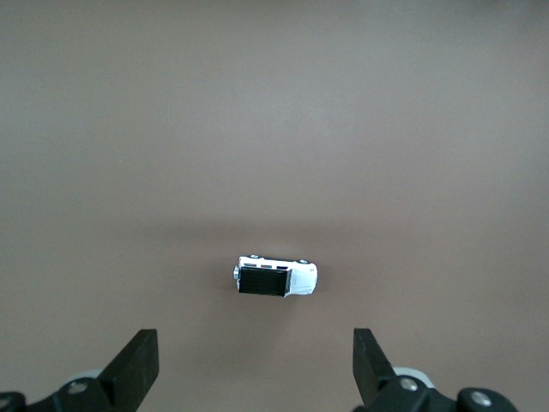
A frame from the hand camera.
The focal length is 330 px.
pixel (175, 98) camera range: 506 mm
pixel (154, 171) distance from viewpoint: 522 mm
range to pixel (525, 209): 539 mm
